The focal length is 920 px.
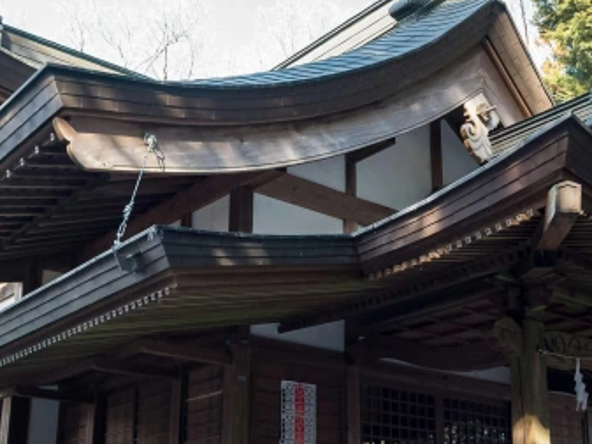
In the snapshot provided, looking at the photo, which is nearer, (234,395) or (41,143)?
(41,143)

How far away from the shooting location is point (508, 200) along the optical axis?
544 cm

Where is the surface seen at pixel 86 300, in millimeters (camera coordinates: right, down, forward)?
(-1443, 554, 6422)

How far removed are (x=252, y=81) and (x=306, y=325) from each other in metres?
2.08

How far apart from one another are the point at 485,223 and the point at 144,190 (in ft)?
10.7

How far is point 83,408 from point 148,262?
4.64 metres

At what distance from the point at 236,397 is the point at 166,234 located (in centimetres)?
235

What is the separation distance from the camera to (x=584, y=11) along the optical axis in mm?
26105

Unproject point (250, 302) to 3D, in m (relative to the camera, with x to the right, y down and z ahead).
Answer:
(-0.32, 0.58, 6.57)

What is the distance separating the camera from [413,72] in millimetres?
8468

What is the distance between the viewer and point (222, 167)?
22.6 ft

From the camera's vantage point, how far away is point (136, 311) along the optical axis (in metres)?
6.21

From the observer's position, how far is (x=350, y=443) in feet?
26.3

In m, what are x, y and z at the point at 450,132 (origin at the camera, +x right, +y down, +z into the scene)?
(1.68, -0.96, 9.92)

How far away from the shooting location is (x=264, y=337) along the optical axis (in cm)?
783

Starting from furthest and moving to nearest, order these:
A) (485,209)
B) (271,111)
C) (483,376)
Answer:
(483,376) → (271,111) → (485,209)

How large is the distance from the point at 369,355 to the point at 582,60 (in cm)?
1988

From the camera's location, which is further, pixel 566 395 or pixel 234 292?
pixel 566 395

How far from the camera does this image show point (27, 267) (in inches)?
376

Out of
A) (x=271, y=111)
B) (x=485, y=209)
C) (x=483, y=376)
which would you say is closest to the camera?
(x=485, y=209)

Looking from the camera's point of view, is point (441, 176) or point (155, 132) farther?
point (441, 176)

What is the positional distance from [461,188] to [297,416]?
3.05 metres

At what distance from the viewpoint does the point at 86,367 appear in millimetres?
8518
